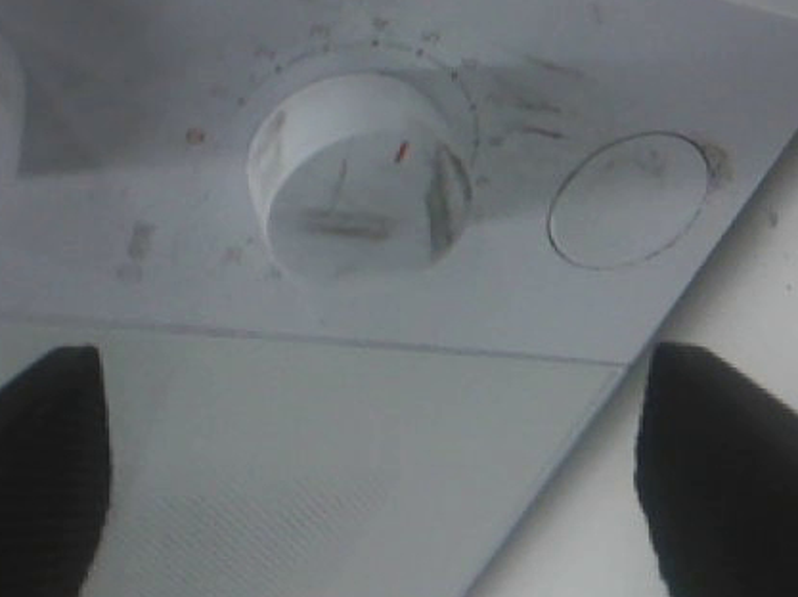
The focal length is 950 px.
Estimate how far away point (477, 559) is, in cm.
26.4
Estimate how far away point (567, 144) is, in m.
0.182
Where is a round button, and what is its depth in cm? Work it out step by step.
Pixel: (634, 196)
Edge pixels: (569, 261), (688, 142)
Apparent size = √((688 - 569)² + (261 - 142)²) = 168 px
Actual size ≈ 3.4 cm
Distance = focal length · actual size / apparent size = 950 · 3.4 / 168 = 19.2 cm
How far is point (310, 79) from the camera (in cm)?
16.0
